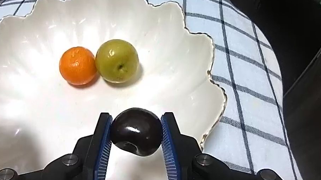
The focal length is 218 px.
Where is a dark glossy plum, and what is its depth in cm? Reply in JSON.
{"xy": [135, 131], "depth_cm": 10.6}
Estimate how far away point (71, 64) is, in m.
0.230
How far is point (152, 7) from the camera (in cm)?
25.2
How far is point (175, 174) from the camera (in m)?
0.070
